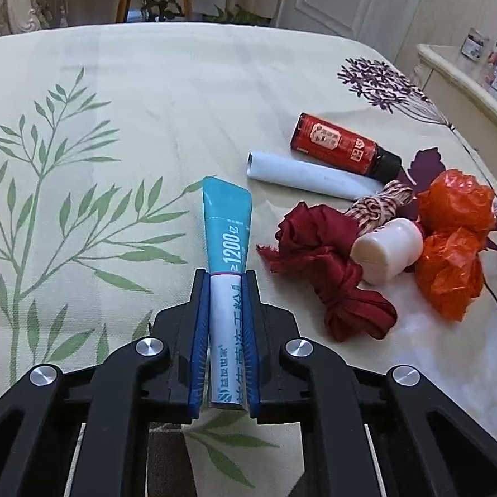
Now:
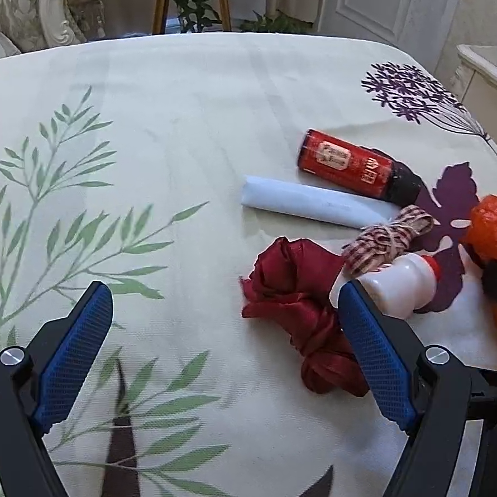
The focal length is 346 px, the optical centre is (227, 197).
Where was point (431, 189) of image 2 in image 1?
[406, 169]
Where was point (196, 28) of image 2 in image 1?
[159, 20]
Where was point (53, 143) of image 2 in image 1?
[52, 121]
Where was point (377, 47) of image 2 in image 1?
[349, 43]
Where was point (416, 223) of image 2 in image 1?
[400, 195]
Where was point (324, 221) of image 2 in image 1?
[321, 193]
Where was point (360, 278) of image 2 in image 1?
[360, 239]
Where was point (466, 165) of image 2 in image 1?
[435, 149]
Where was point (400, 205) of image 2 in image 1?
[382, 181]
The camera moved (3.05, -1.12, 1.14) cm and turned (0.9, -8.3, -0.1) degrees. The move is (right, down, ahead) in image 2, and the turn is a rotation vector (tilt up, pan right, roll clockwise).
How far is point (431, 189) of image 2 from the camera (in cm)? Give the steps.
In image 1: (406, 169)
Lens distortion: too large to triangulate
Depth by eye ≈ 19.0 cm
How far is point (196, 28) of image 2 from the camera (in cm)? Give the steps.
In image 1: (159, 20)
Lens distortion: too large to triangulate
Depth by eye ≈ 121.2 cm
